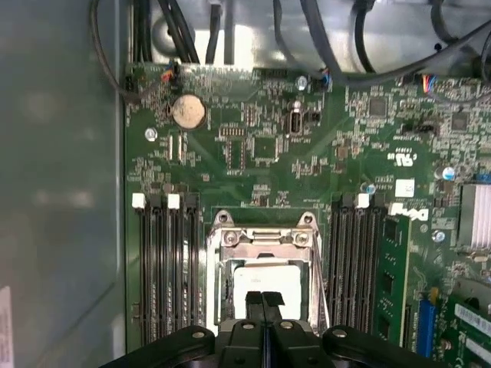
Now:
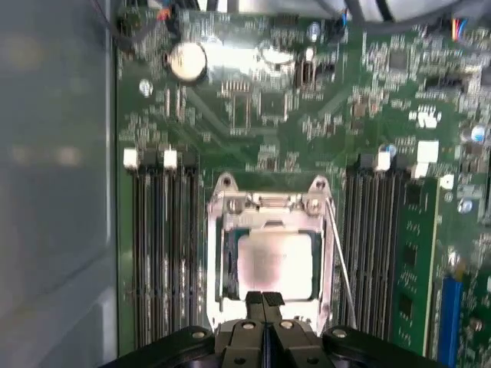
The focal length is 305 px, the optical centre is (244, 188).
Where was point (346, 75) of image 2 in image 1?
[331, 121]
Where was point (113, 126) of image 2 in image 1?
[121, 169]
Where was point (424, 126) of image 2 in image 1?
[401, 165]
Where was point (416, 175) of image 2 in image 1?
[392, 213]
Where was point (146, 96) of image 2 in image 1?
[151, 141]
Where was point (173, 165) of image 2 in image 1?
[176, 207]
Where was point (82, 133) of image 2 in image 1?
[97, 184]
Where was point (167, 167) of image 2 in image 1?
[171, 208]
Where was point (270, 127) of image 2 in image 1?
[262, 168]
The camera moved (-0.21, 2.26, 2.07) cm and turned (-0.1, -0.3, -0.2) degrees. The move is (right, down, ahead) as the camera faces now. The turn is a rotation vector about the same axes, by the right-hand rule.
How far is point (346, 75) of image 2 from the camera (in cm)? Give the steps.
In image 1: (331, 121)
Lens distortion: small
Without the rotation = (331, 121) rotated by (0.1, 0.3, 0.2) degrees = (333, 121)
Parallax in y = 121 - 75 = 46 px
Pixels from centre = 121 - 188 = -67 px
Depth = (focal length · move down - pixels from centre · move ahead) / parallax = (305 · 2.26 - (-67) · 2.07) / 46 = (689.3 - (-138.69)) / 46 = 827.99 / 46 = 18.0 cm
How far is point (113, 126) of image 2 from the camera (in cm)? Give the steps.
In image 1: (121, 169)
Lens distortion: small
Without the rotation = (121, 169) rotated by (0.1, 0.3, 0.2) degrees = (123, 168)
Parallax in y = 168 - 126 = 42 px
Pixels from centre = 168 - 188 = -20 px
Depth = (focal length · move down - pixels from centre · move ahead) / parallax = (305 · 2.26 - (-20) · 2.07) / 42 = (689.3 - (-41.4)) / 42 = 730.7 / 42 = 17.4 cm
